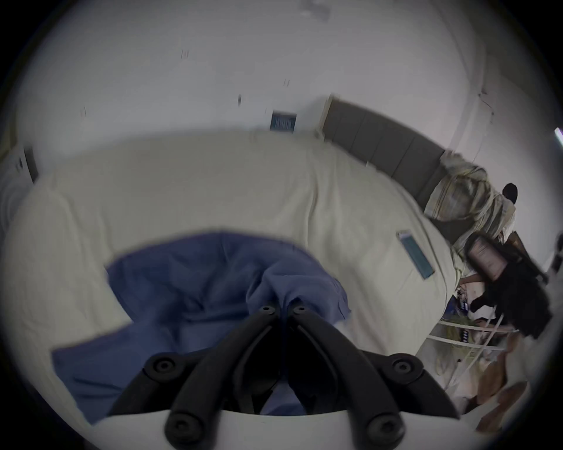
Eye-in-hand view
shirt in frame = 1
